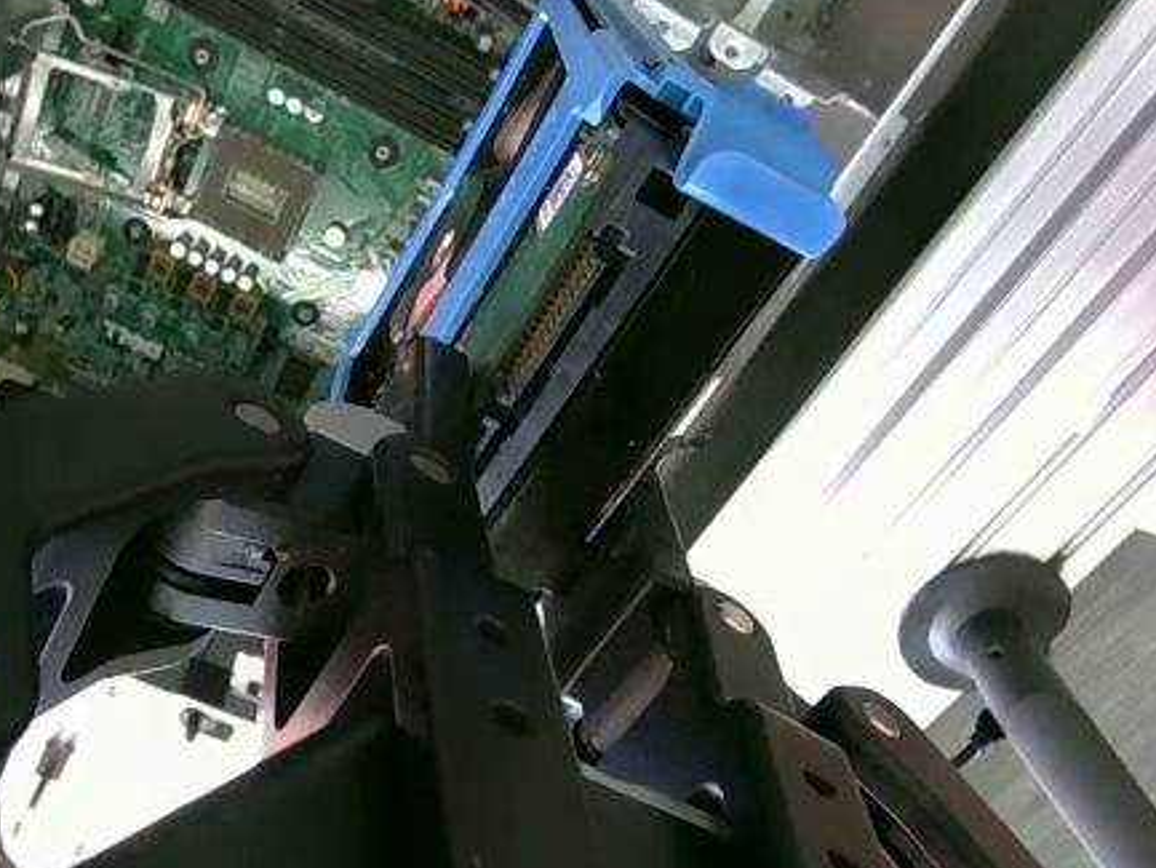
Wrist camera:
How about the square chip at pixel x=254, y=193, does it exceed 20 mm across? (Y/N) Y
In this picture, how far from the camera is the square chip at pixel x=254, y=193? Around 413 mm.
